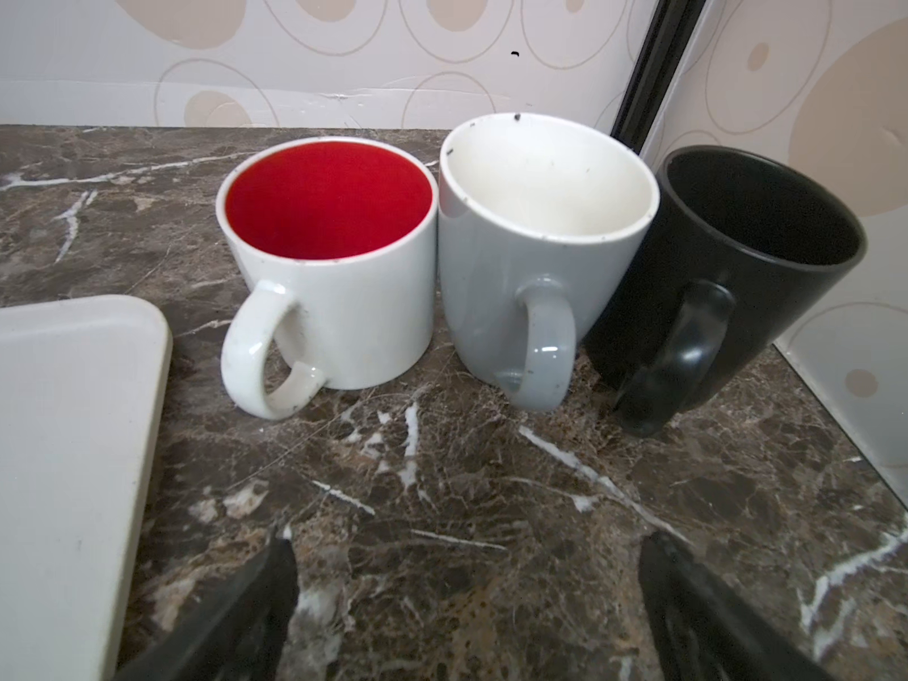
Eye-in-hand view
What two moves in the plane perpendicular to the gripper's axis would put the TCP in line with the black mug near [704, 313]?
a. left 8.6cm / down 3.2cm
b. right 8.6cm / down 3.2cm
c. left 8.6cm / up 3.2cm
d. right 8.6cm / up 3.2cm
d. right 8.6cm / up 3.2cm

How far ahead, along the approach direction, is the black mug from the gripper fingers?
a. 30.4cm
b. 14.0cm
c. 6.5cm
c. 6.5cm

